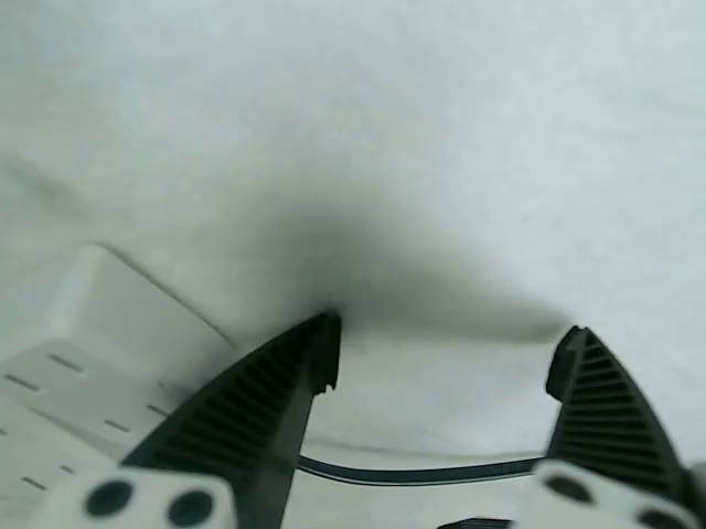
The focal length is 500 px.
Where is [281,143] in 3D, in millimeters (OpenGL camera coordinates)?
(-12, 22, -95)

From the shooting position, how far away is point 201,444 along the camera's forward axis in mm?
85

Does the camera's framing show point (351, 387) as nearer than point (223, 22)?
No

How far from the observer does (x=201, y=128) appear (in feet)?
0.30

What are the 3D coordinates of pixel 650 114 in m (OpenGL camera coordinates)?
(0.053, 0.025, -0.088)

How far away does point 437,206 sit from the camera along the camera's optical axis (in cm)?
10.5

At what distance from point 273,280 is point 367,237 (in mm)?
26

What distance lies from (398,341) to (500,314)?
0.092 ft

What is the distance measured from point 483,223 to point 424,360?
0.05 metres

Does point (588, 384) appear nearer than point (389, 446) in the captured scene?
Yes

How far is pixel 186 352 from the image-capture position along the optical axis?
0.12m

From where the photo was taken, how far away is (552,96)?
0.09 meters

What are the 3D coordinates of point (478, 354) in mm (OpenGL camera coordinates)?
(37, -27, -142)

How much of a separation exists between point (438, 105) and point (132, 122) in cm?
5.5

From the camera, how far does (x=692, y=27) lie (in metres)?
0.08

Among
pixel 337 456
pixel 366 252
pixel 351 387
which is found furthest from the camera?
pixel 337 456

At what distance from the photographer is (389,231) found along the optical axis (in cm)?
11.1

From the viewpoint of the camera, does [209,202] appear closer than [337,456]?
Yes

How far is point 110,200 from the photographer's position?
0.338 ft

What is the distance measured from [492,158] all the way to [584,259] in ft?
0.12

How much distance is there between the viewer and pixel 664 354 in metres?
0.14

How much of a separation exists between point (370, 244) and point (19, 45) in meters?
0.07

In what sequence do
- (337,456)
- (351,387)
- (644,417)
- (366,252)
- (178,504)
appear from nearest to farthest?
(178,504)
(644,417)
(366,252)
(351,387)
(337,456)
